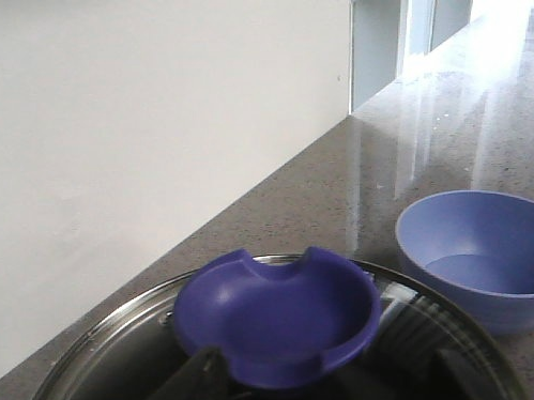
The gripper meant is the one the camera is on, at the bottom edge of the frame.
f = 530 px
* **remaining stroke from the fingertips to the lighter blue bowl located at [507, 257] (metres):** 0.343
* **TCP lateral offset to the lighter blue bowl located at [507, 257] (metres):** 0.167 to the right
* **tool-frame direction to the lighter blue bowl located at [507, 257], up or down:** down
